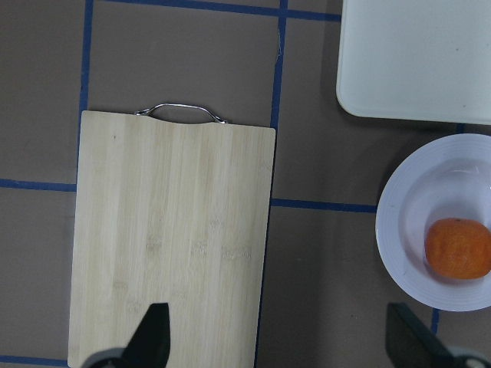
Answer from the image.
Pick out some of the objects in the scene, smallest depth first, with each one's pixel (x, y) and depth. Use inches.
- orange fruit: [455, 248]; 16.4 in
- white plastic tray: [423, 60]; 17.8 in
- wooden cutting board: [175, 214]; 17.9 in
- white plate: [450, 175]; 18.0 in

